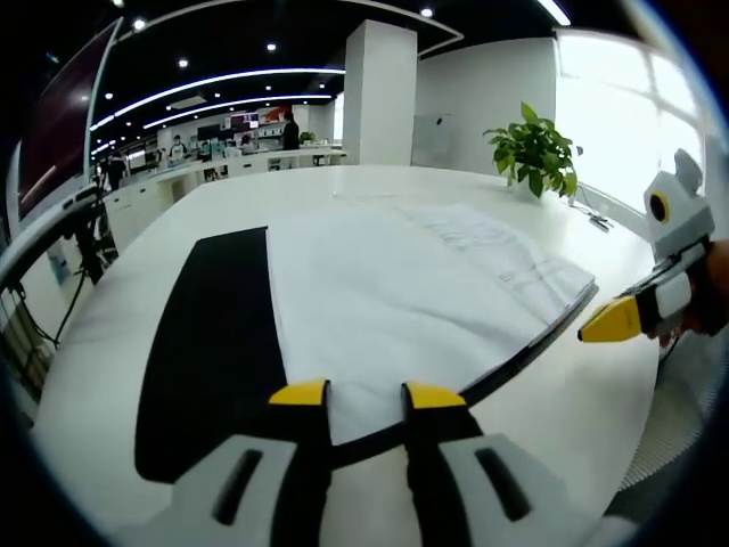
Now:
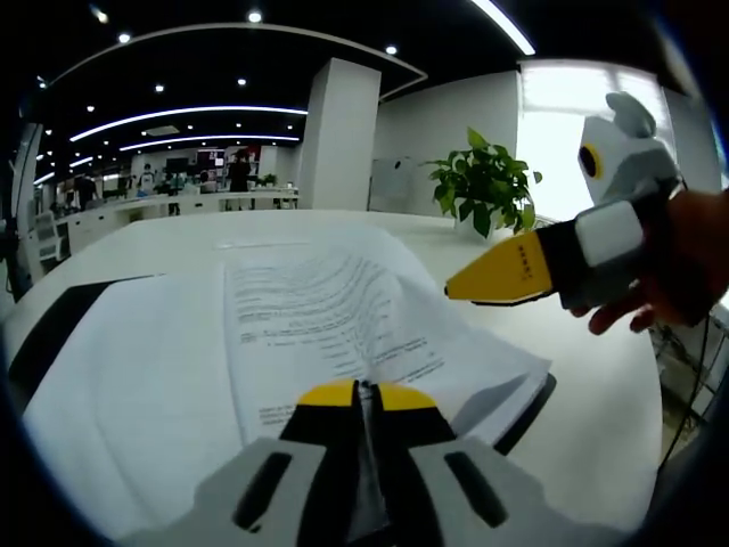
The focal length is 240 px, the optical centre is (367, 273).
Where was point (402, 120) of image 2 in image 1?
[440, 78]
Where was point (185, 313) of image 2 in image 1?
[399, 240]
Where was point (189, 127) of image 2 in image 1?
[216, 95]
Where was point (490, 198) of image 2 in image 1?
[542, 166]
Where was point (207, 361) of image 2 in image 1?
[451, 262]
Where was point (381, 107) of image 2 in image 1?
[419, 67]
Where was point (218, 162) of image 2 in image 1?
[252, 124]
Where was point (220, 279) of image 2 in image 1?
[396, 219]
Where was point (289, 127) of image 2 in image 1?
[321, 85]
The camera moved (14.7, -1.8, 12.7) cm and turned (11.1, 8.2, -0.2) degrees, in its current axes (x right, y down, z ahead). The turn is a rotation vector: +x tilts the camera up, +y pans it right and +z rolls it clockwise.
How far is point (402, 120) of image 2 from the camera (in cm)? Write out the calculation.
Match in image 1: (440, 78)
Lens distortion: too large to triangulate
Depth by eye ≈ 318.0 cm
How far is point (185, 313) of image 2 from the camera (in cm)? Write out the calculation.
Match in image 1: (399, 240)
Lens distortion: too large to triangulate
Depth by eye ≈ 15.4 cm
